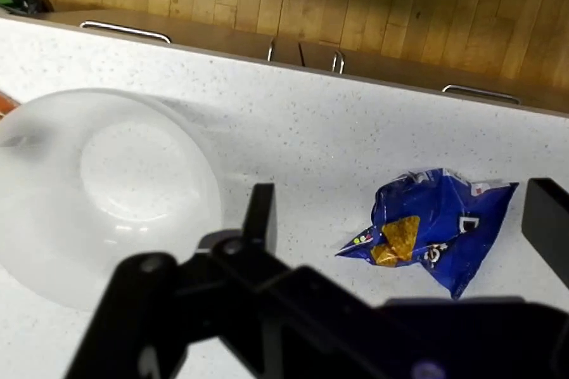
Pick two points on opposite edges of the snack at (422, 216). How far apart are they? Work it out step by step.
True size ≈ 12.4 cm
Opposite edges: (376, 199), (492, 243)
Apparent size = sqrt((492 - 376)^2 + (243 - 199)^2) = 124 px
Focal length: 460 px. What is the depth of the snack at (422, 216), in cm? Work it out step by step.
Distance = focal length * true size / apparent size = 460 * 12.4 / 124 = 46.0 cm
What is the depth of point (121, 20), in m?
0.937
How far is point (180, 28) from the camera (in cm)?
106.4
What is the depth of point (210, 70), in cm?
43.5
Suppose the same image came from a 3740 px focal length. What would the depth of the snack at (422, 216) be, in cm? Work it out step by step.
Distance = focal length * true size / apparent size = 3740 * 12.4 / 124 = 374.0 cm
